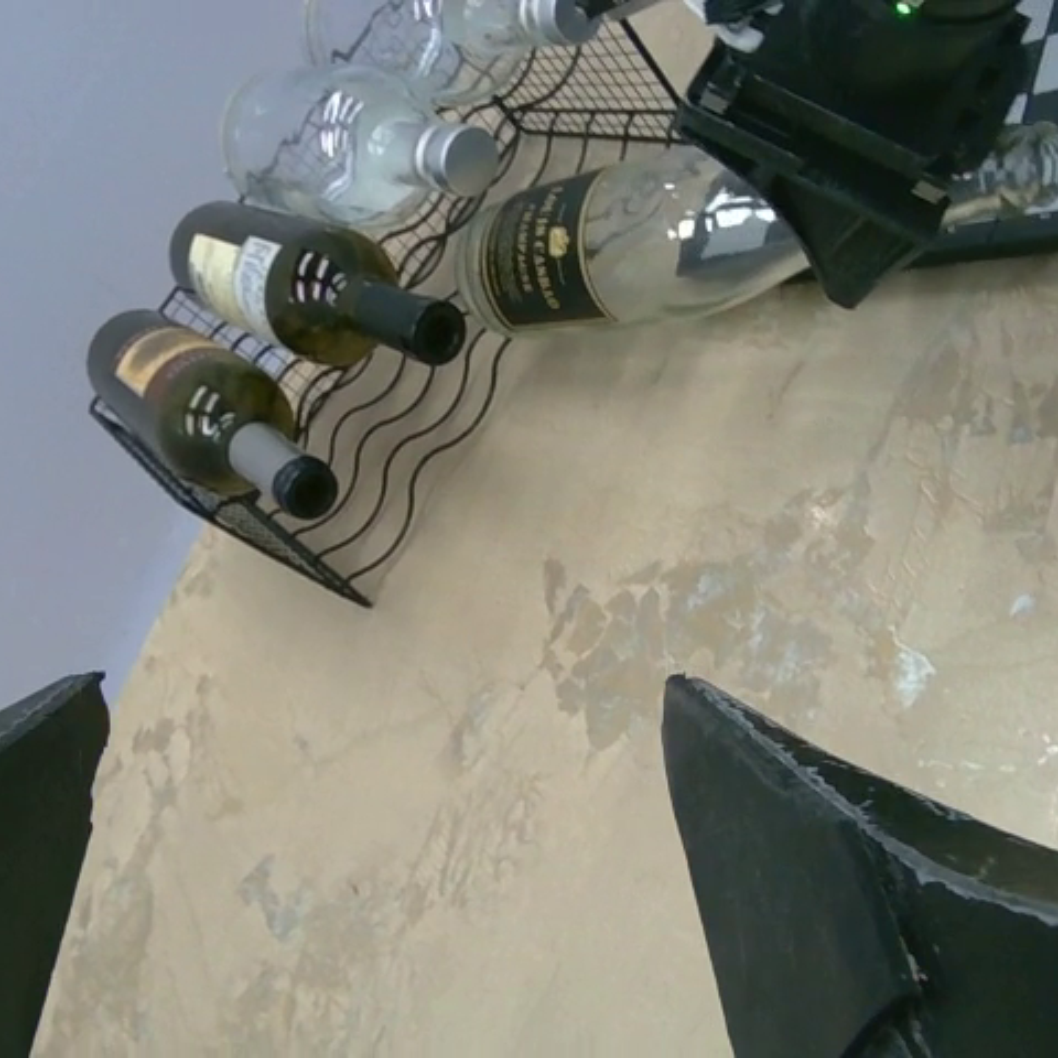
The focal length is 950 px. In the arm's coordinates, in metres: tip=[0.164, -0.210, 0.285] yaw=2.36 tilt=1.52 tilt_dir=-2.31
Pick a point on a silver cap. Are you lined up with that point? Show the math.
Silver cap: pixel (455, 144)
Where the gripper would land, going straight down: (919, 996)
Error right in the picture ≈ -0.053 m
Error up in the picture ≈ 0.356 m
Picture right, in the arm's axes = (cos(yaw), sin(yaw)) = (cos(2.36), sin(2.36)) = (-0.710, 0.704)
Picture up, in the arm's axes = (-sin(yaw), cos(yaw)) = (-0.704, -0.710)
Move = error right × picture right + error up × picture up = -0.053 × (-0.710, 0.704) + 0.356 × (-0.704, -0.710) = (-0.213, -0.290) m
Goal = tip + move = (0.164, -0.210) + (-0.213, -0.290) = (-0.049, -0.500) m
Distance to move = √((-0.213)² + (-0.290)²) = 0.360 m
Lined up (within 0.02 m)? 0.360 ≥ 0.02, so no
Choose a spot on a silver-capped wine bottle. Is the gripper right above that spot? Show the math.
Silver-capped wine bottle: pixel (642, 241)
Where the gripper would land, going straight down: (919, 996)
Error right in the picture ≈ -0.002 m
Error up in the picture ≈ 0.323 m
Picture right, in the arm's axes = (cos(yaw), sin(yaw)) = (cos(2.36), sin(2.36)) = (-0.710, 0.704)
Picture up, in the arm's axes = (-sin(yaw), cos(yaw)) = (-0.704, -0.710)
Move = error right × picture right + error up × picture up = -0.002 × (-0.710, 0.704) + 0.323 × (-0.704, -0.710) = (-0.226, -0.231) m
Goal = tip + move = (0.164, -0.210) + (-0.226, -0.231) = (-0.062, -0.441) m
Distance to move = √((-0.226)² + (-0.231)²) = 0.323 m
Lined up (within 0.02 m)? 0.323 ≥ 0.02, so no
